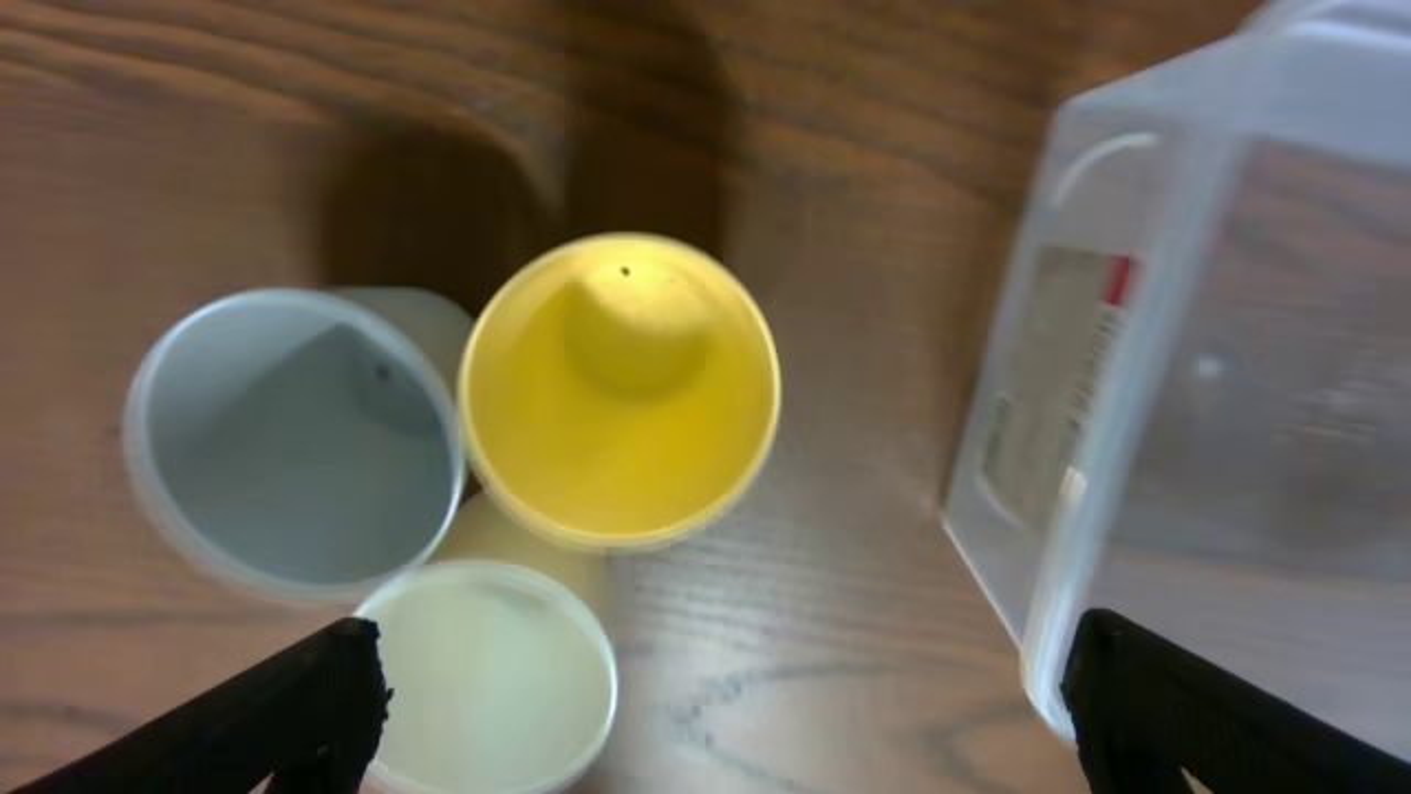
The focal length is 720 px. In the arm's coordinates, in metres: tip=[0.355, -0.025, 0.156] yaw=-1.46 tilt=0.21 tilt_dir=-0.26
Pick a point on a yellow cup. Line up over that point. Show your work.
Yellow cup: pixel (620, 365)
Going straight down, the gripper lands at: (673, 377)
Offset right in the picture ≈ -0.019 m
Offset up in the picture ≈ 0.004 m
Picture right, in the arm's axes = (cos(yaw), sin(yaw)) = (cos(-1.46), sin(-1.46)) = (0.111, -0.994)
Picture up, in the arm's axes = (-sin(yaw), cos(yaw)) = (0.994, 0.111)
Move = offset right × picture right + offset up × picture up = -0.019 × (0.111, -0.994) + 0.004 × (0.994, 0.111) = (0.002, 0.019) m
Target = tip + move = (0.355, -0.025) + (0.002, 0.019) = (0.357, -0.006) m
Distance to move = √(0.002² + 0.019²) = 0.019 m
Already lined up (within 0.02 m)? 0.019 < 0.02, so yes
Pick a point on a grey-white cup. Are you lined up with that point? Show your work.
Grey-white cup: pixel (292, 437)
Going straight down, the gripper lands at: (673, 377)
Offset right in the picture ≈ -0.120 m
Offset up in the picture ≈ -0.014 m
Picture right, in the arm's axes = (cos(yaw), sin(yaw)) = (cos(-1.46), sin(-1.46)) = (0.111, -0.994)
Picture up, in the arm's axes = (-sin(yaw), cos(yaw)) = (0.994, 0.111)
Move = offset right × picture right + offset up × picture up = -0.120 × (0.111, -0.994) + (-0.014) × (0.994, 0.111) = (-0.027, 0.118) m
Target = tip + move = (0.355, -0.025) + (-0.027, 0.118) = (0.328, 0.093) m
Distance to move = √((-0.027)² + 0.118²) = 0.121 m
Lined up (within 0.02 m)? 0.121 ≥ 0.02, so no
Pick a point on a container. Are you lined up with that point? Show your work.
Container: pixel (1178, 495)
Going straight down, the gripper lands at: (673, 377)
Offset right in the picture ≈ 0.201 m
Offset up in the picture ≈ -0.050 m
Picture right, in the arm's axes = (cos(yaw), sin(yaw)) = (cos(-1.46), sin(-1.46)) = (0.111, -0.994)
Picture up, in the arm's axes = (-sin(yaw), cos(yaw)) = (0.994, 0.111)
Move = offset right × picture right + offset up × picture up = 0.201 × (0.111, -0.994) + (-0.050) × (0.994, 0.111) = (-0.027, -0.205) m
Target = tip + move = (0.355, -0.025) + (-0.027, -0.205) = (0.328, -0.230) m
Distance to move = √((-0.027)² + (-0.205)²) = 0.207 m
Lined up (within 0.02 m)? 0.207 ≥ 0.02, so no
